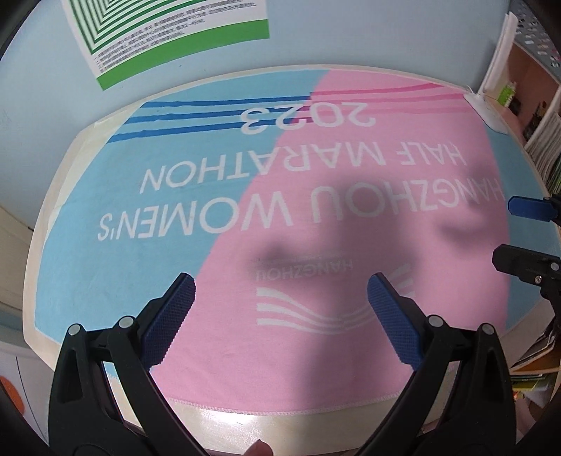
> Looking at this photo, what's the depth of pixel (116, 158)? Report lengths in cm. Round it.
It's about 32 cm away.
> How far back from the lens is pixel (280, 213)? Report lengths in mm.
Looks like 244 mm.
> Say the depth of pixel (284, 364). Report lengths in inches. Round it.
Roughly 7 in from the viewpoint.
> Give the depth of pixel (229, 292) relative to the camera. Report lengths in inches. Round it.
Estimated at 8 in.
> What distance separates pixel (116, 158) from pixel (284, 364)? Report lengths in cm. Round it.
They're about 45 cm apart.
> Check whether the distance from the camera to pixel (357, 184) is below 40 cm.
yes
